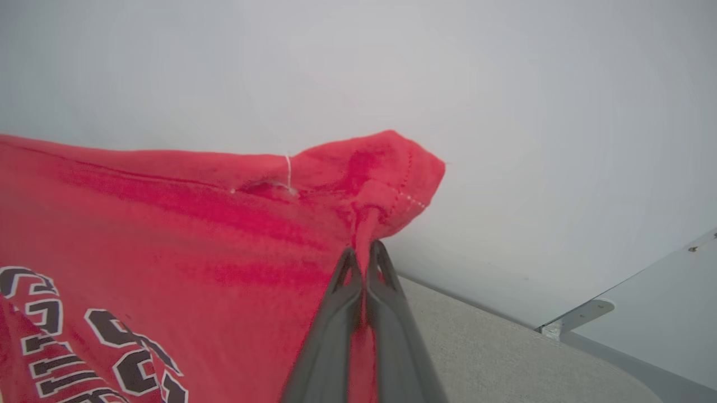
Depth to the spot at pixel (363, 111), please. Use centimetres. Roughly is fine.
The depth is 35 centimetres.
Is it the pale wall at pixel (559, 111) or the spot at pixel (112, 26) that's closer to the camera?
Closer: the pale wall at pixel (559, 111)
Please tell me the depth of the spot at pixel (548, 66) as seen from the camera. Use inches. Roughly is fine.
That's 9 inches.
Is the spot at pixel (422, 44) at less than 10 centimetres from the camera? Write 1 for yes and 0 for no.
0
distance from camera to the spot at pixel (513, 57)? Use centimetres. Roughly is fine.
That's 24 centimetres.
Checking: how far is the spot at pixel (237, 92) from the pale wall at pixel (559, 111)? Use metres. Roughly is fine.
Estimated: 0.40 metres.
